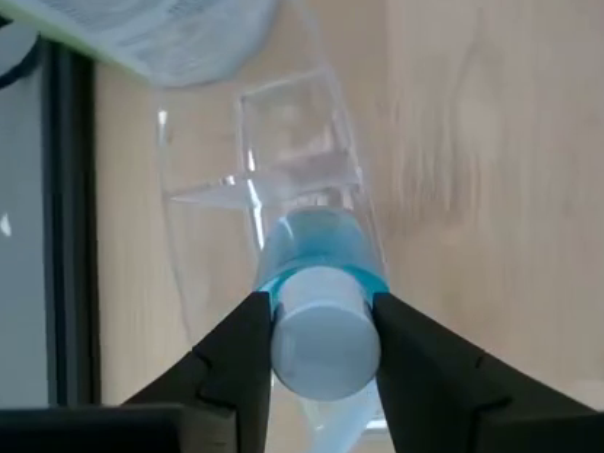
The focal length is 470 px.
The range from the camera to the spot at <256, 163> is 230 millimetres.
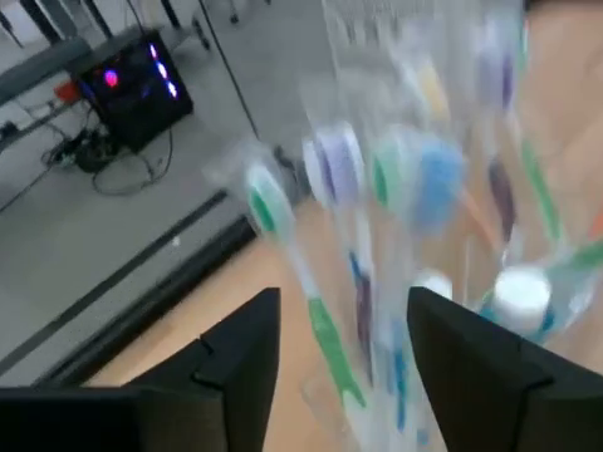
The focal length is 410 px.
The range from the camera to the spot at <263, 114> is 2176 millimetres.
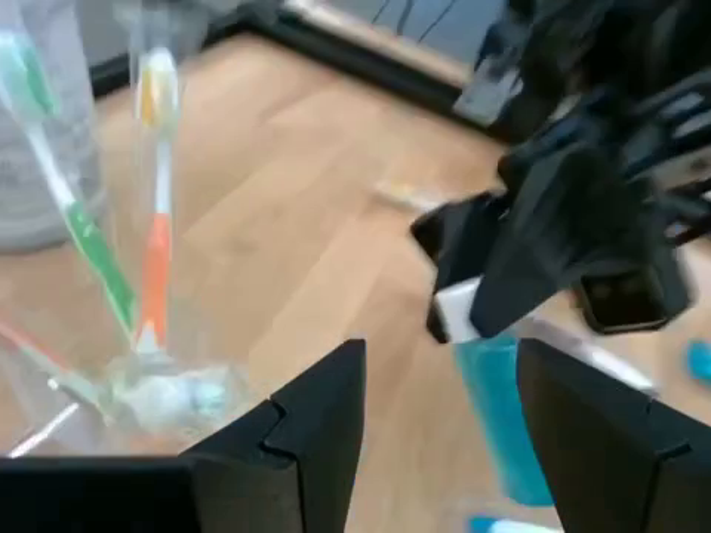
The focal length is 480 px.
The range from the camera to the spot at <65, 310> is 301 millimetres.
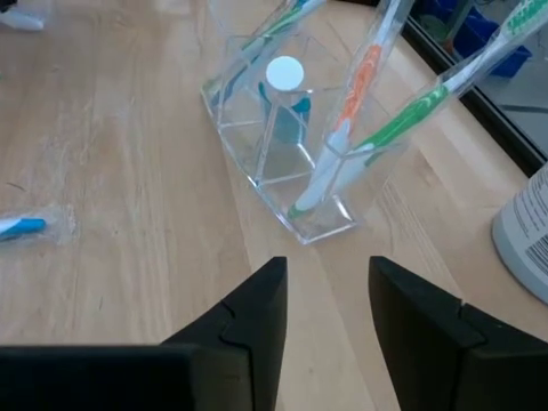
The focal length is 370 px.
The range from the camera to the spot at <135, 49> is 356 millimetres.
